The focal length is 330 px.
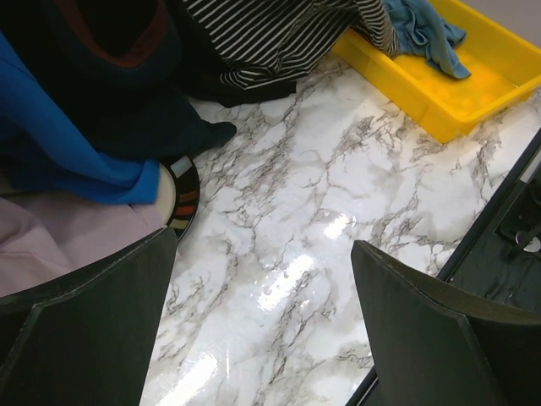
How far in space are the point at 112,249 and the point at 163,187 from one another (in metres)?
0.100

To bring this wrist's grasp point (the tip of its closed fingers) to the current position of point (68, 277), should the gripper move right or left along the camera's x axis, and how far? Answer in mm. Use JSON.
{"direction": "left", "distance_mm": 56}

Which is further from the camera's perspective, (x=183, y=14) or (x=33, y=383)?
(x=183, y=14)

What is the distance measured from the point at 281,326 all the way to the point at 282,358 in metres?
0.032

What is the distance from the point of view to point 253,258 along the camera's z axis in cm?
39.5

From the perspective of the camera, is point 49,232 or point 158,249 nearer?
point 158,249

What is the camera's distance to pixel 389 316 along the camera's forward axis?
0.324ft

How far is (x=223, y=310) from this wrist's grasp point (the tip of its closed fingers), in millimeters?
239

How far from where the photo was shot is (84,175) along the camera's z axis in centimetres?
36.9

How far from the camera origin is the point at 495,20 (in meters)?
0.618

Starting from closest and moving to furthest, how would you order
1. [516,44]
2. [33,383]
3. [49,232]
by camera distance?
[33,383], [49,232], [516,44]

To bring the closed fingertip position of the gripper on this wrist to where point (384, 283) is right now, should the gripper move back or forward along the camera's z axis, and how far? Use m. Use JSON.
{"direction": "back", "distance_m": 0.045}

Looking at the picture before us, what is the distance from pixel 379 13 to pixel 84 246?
48.1cm

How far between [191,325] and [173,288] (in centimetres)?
4.6

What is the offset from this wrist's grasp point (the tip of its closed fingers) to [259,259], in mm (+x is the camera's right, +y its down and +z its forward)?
(-9, 43, 247)

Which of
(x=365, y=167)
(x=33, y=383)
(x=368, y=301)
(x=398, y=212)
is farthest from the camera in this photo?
(x=365, y=167)

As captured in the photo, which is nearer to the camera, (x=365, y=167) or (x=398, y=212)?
(x=398, y=212)

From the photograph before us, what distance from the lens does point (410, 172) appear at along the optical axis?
47.0 cm

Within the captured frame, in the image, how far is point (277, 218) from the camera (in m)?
0.425

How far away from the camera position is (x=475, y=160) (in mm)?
487

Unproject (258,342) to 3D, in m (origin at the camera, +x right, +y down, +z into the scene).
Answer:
(-0.015, 0.142, 0.348)

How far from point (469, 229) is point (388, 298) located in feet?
1.295

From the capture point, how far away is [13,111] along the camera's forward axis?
27.6 cm

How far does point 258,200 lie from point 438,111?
283mm

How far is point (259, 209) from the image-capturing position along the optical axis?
0.430 metres

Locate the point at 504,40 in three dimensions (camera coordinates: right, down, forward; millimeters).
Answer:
(396, -285, 559)

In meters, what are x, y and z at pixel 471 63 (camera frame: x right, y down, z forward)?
(0.365, -0.264, 0.601)
